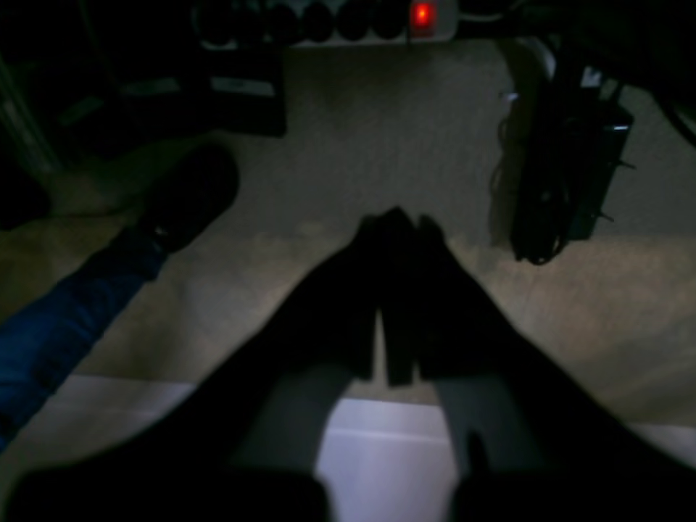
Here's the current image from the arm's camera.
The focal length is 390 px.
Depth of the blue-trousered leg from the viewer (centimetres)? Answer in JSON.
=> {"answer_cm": 50.6}
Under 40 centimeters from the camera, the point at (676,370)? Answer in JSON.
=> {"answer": false}
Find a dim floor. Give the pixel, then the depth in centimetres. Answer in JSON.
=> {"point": [643, 312], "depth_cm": 77.0}
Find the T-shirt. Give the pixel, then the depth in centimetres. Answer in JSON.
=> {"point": null, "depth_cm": null}
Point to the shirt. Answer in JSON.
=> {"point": null}
